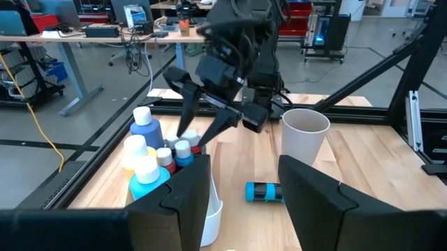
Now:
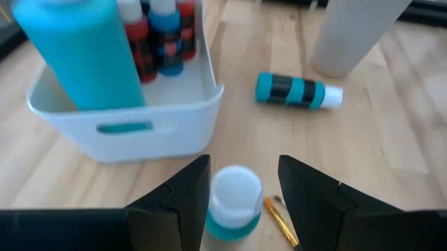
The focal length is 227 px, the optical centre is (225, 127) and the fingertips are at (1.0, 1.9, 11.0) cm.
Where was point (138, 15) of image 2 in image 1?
[170, 160]
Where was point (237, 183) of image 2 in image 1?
out of view
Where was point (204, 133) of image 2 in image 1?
[213, 232]
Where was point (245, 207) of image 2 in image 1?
out of view
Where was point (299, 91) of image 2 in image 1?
[272, 193]
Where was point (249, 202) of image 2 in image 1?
out of view
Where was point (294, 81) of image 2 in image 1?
[268, 187]
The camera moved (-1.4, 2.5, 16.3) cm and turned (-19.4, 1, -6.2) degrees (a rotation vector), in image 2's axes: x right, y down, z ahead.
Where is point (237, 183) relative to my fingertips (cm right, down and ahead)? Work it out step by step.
Match in image 1: out of view, so can't triangulate
Estimated depth ≈ 11.3 cm
Right of the camera = (x − centre x) × depth / focal length = (237 − 225) × 11.3 / 227 = 0.6 cm
Down from the camera = (y − centre y) × depth / focal length = (183 − 127) × 11.3 / 227 = 2.8 cm
From the fingertips = (right, down, depth) − fingertips = (0.6, 2.8, 11.3) − (1.0, 1.9, 11.0) = (-0.4, 0.9, 0.3) cm
Would closing now pinch that exact spot? yes
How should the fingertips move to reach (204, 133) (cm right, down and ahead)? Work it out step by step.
Match in image 1: (213, 232)
Lens distortion: small, but the shift is too small to rely on once the turn is undone
Estimated depth ≈ 19.8 cm
Right of the camera = (x − centre x) × depth / focal length = (204 − 225) × 19.8 / 227 = -1.8 cm
Down from the camera = (y − centre y) × depth / focal length = (133 − 127) × 19.8 / 227 = 0.5 cm
From the fingertips = (right, down, depth) − fingertips = (-1.8, 0.5, 19.8) − (1.0, 1.9, 11.0) = (-2.8, -1.4, 8.8) cm
Would closing now pinch that exact spot? no
